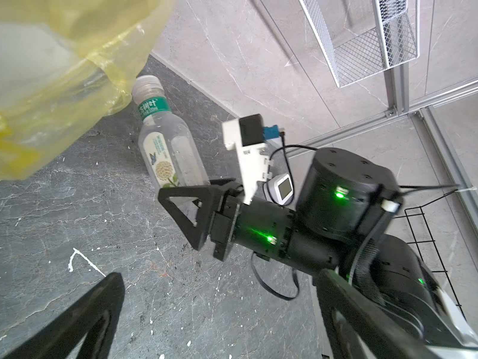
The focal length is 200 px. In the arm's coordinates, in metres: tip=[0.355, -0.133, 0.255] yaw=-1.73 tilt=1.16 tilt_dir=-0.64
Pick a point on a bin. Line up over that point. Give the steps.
Bin: at (28, 78)
Going straight down, the gripper lands at: (71, 287)
Offset right in the image ≈ -0.088 m
Offset up in the image ≈ 0.062 m
Image right, in the arm's axes = (cos(yaw), sin(yaw)) = (cos(-1.73), sin(-1.73)) = (-0.159, -0.987)
Image up, in the arm's axes = (-sin(yaw), cos(yaw)) = (0.987, -0.159)
Move = offset right × image right + offset up × image up = -0.088 × (-0.159, -0.987) + 0.062 × (0.987, -0.159) = (0.075, 0.077) m
New position = tip + move = (0.355, -0.133) + (0.075, 0.077) = (0.430, -0.056) m
Distance to move = √(0.075² + 0.077²) = 0.107 m
Lined up before the move (within 0.02 m)? 0.107 ≥ 0.02, so no
